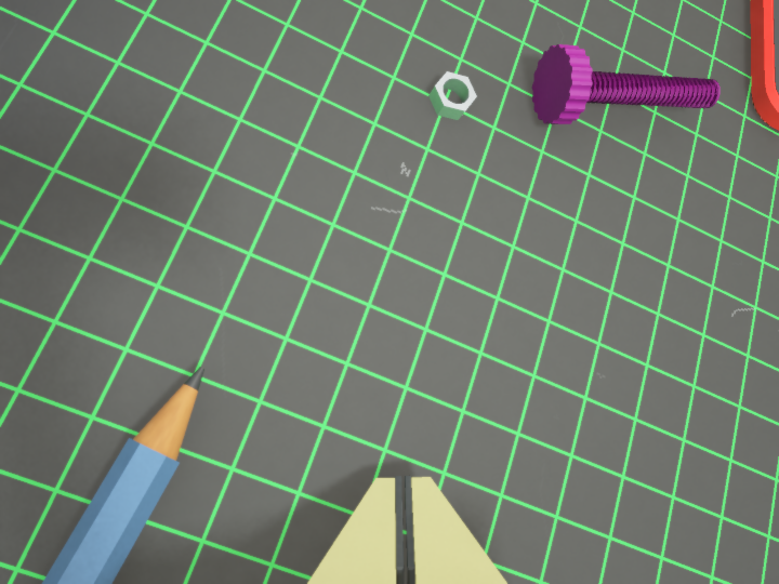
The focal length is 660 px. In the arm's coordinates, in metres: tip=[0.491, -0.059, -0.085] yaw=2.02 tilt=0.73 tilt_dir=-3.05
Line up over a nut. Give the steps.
Nut: at (457, 87)
Going straight down, the gripper lands at: (397, 493)
Offset right in the image ≈ 0.017 m
Offset up in the image ≈ 0.098 m
Image right, in the arm's axes = (cos(yaw), sin(yaw)) = (cos(2.02), sin(2.02)) = (-0.434, 0.901)
Image up, in the arm's axes = (-sin(yaw), cos(yaw)) = (-0.901, -0.434)
Move = offset right × image right + offset up × image up = 0.017 × (-0.434, 0.901) + 0.098 × (-0.901, -0.434) = (-0.096, -0.027) m
New position = tip + move = (0.491, -0.059) + (-0.096, -0.027) = (0.395, -0.086) m
Distance to move = √((-0.096)² + (-0.027)²) = 0.100 m
Lined up before moving (within 0.02 m)? 0.100 ≥ 0.02, so no
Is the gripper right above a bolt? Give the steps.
Bolt: at (576, 84)
Going straight down, the gripper lands at: (397, 493)
Offset right in the image ≈ 0.042 m
Offset up in the image ≈ 0.093 m
Image right, in the arm's axes = (cos(yaw), sin(yaw)) = (cos(2.02), sin(2.02)) = (-0.434, 0.901)
Image up, in the arm's axes = (-sin(yaw), cos(yaw)) = (-0.901, -0.434)
Move = offset right × image right + offset up × image up = 0.042 × (-0.434, 0.901) + 0.093 × (-0.901, -0.434) = (-0.102, -0.003) m
New position = tip + move = (0.491, -0.059) + (-0.102, -0.003) = (0.389, -0.062) m
Distance to move = √((-0.102)² + (-0.003)²) = 0.102 m
Lined up (within 0.02 m)? 0.102 ≥ 0.02, so no
